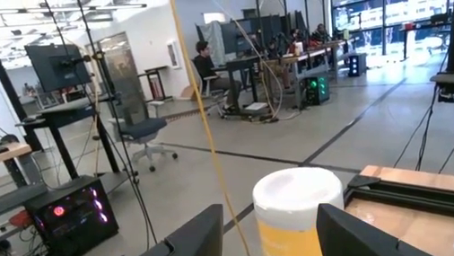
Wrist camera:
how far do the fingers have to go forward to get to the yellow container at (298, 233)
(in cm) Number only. 17.0
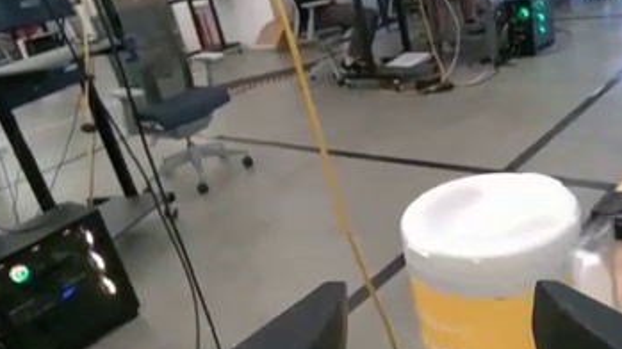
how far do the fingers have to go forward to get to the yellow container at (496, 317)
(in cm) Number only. 17.6
